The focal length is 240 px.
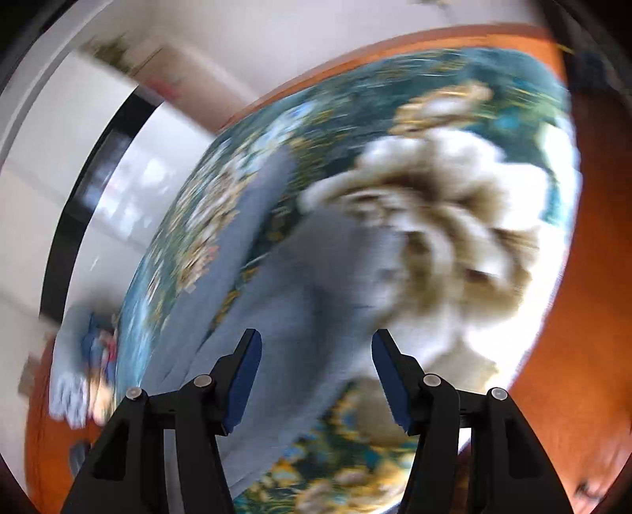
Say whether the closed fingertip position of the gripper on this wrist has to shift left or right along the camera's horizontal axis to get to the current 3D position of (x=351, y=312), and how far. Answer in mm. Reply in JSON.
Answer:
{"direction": "right", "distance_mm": 25}

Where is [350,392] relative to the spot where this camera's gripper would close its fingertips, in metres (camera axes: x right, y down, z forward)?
(0.023, 0.043, 0.016)

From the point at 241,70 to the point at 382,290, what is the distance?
3234 mm

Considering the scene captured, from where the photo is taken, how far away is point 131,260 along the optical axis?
152.7 cm

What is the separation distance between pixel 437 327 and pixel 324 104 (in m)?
0.401

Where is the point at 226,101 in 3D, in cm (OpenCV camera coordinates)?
(-123.0, -236.4, 260.5)

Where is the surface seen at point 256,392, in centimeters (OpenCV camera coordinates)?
(-5.1, 10.5, 19.0)

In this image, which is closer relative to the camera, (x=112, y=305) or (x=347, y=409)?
(x=347, y=409)

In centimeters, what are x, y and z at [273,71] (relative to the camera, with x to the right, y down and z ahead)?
(-44.0, -214.3, 192.0)

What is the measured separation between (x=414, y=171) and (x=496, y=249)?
9.6cm

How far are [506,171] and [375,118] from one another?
171 mm

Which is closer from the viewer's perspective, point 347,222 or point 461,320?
point 461,320

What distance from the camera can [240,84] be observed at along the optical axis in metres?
2.378

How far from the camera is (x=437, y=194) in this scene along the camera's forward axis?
0.154 m

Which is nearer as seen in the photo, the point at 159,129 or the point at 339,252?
the point at 339,252

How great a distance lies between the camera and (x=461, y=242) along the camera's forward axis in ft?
0.432

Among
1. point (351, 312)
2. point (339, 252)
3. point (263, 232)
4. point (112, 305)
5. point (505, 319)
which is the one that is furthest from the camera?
point (112, 305)

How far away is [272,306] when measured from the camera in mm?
217

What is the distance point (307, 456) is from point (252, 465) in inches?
2.62

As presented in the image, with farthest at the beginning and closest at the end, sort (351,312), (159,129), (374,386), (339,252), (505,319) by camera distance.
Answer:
(159,129)
(339,252)
(351,312)
(374,386)
(505,319)

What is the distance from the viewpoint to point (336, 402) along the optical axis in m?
0.149

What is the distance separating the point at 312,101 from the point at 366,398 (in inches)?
20.07

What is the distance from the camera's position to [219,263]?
318 millimetres

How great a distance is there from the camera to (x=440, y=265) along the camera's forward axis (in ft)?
0.447

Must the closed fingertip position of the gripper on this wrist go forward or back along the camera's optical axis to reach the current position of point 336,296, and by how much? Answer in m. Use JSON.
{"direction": "forward", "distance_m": 0.050}

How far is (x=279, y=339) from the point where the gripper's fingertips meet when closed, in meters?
0.078

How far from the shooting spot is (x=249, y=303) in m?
0.237
